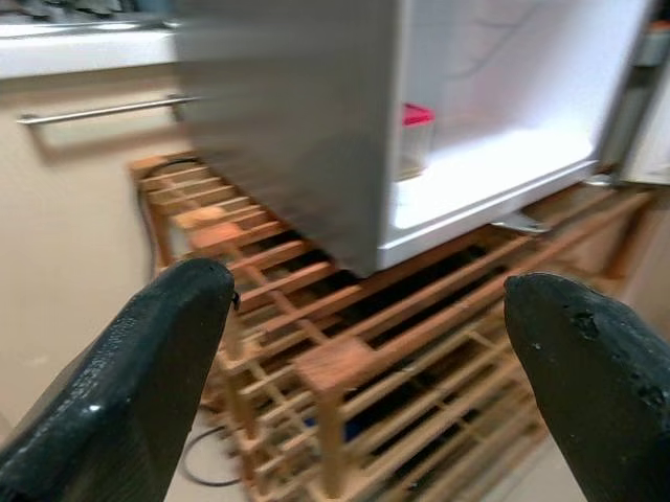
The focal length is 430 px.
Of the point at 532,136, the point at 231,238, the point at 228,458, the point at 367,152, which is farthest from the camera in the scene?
the point at 228,458

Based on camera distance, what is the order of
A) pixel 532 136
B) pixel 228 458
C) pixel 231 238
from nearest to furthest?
pixel 231 238 → pixel 532 136 → pixel 228 458

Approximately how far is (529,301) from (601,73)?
53.7cm

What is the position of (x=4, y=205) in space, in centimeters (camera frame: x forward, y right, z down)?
(54.4, -43.0, -5.0)

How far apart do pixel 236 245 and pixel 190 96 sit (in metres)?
0.246

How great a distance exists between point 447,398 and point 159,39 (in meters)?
0.589

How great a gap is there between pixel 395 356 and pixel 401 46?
0.215 m

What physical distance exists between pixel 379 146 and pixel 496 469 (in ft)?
2.710

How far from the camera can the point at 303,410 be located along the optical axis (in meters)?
0.487

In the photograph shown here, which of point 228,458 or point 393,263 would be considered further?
point 228,458

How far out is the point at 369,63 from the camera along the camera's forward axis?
27.7cm

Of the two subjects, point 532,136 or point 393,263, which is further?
point 532,136

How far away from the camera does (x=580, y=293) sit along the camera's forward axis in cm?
7.9

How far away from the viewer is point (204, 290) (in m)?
0.082

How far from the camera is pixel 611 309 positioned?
72 mm

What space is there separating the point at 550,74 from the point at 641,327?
575 mm

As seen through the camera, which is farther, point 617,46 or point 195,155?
point 195,155

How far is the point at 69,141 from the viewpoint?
0.555m

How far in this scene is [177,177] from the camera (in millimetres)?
581

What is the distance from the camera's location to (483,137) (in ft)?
1.904

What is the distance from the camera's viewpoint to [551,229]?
487 mm

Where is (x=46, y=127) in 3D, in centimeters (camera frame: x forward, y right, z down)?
(53.4, -36.9, -14.9)

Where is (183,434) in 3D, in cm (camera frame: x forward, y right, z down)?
(7.7, -2.8, 3.5)
